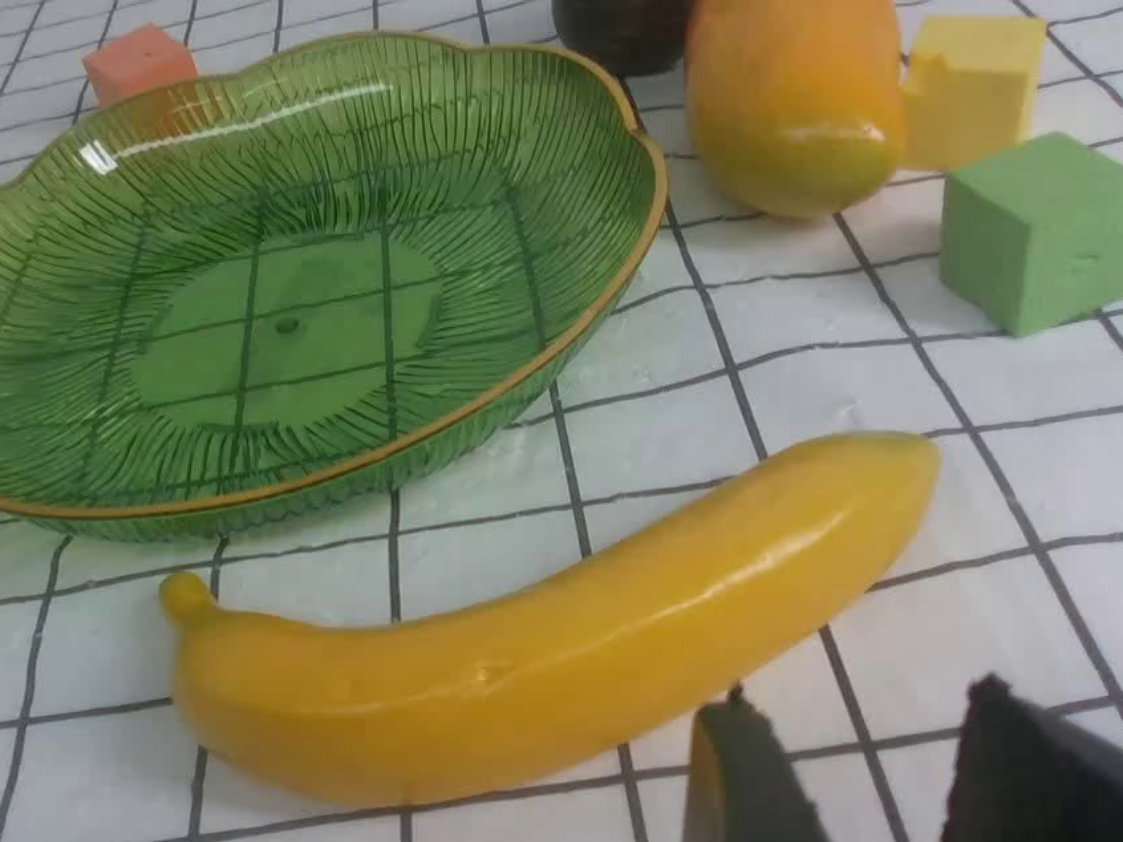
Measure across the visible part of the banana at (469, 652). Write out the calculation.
Real size ≈ 15.4 cm
Opposite edges: (182, 714), (889, 564)
Size in pixels = √((889 − 182)² + (714 − 564)²) = 723 px
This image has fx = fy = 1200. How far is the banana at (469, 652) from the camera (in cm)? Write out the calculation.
Depth = focal length × real size / size in pixels = 1200 × 15.4 / 723 = 25.6 cm
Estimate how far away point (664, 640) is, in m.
0.236
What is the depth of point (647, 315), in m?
0.357
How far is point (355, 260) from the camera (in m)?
0.418
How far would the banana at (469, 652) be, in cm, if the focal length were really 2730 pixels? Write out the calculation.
Depth = focal length × real size / size in pixels = 2730 × 15.4 / 723 = 58.1 cm
